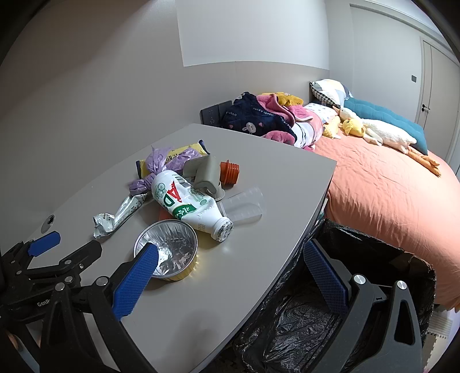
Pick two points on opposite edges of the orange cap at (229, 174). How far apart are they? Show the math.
True size ≈ 3.5 cm
Edges: (229, 162), (229, 183)
Size in pixels = 183 − 162 = 21 px
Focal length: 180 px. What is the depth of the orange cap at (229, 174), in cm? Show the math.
Depth = focal length × true size / size in pixels = 180 × 3.5 / 21 = 30.0 cm
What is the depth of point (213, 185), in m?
0.247
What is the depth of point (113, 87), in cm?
32.3
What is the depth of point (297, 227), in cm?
23.2
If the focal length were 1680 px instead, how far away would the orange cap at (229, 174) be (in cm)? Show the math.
Depth = focal length × true size / size in pixels = 1680 × 3.5 / 21 = 280.0 cm
